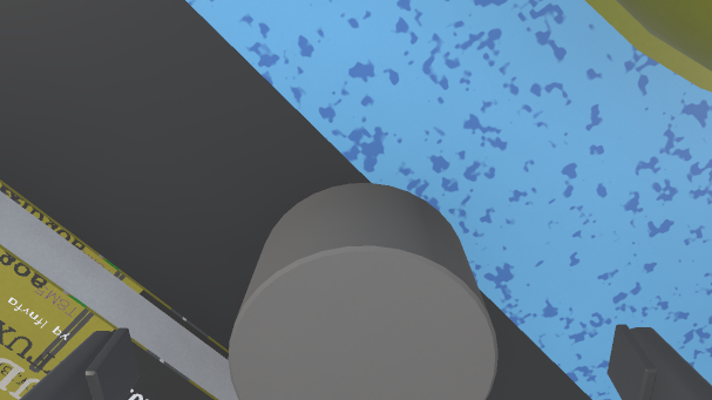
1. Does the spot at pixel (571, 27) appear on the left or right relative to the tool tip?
right
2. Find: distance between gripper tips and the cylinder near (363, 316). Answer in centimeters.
approximately 1.3 centimeters
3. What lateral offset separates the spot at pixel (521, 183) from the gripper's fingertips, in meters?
0.040 meters right
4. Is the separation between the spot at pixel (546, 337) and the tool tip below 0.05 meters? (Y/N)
N
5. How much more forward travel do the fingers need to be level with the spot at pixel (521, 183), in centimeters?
approximately 3.7 centimeters
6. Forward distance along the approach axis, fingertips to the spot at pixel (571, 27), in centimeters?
approximately 3.8 centimeters
